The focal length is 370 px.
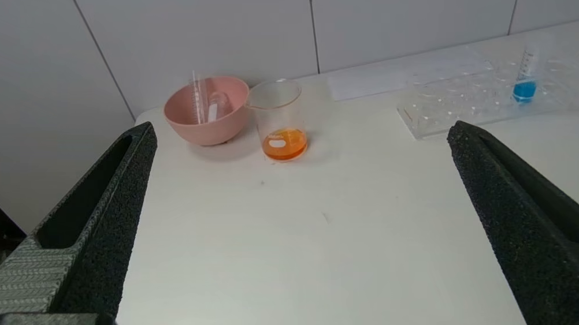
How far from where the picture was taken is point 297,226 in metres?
0.488

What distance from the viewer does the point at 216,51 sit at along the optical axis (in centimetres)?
70.6

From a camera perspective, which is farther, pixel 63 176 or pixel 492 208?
pixel 63 176

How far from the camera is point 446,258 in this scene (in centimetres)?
42.7

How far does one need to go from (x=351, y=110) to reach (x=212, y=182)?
0.263 metres

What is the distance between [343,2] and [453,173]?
0.371 meters

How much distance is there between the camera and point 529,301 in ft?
0.282

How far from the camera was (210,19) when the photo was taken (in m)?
0.661

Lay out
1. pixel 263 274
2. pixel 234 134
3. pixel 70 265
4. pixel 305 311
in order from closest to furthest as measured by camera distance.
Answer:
pixel 70 265 → pixel 305 311 → pixel 263 274 → pixel 234 134

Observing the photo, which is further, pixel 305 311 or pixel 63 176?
pixel 63 176

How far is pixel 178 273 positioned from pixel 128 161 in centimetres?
40.4

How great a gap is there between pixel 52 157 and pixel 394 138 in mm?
746

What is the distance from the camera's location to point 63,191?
0.903 meters

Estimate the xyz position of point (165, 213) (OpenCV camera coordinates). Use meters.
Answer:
(-0.180, 0.074, 0.539)

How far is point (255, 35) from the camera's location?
0.695 metres

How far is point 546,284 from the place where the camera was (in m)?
0.080

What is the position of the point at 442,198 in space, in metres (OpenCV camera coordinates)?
(0.194, 0.046, 0.485)

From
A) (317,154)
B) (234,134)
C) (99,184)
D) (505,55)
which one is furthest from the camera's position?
(505,55)

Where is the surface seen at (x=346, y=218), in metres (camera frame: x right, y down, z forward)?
(0.073, 0.071, 0.485)

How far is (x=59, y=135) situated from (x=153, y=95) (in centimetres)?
23.7

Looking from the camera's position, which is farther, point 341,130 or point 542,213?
point 341,130

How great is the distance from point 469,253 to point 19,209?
1020 millimetres

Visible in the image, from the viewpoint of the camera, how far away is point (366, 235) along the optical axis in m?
0.464
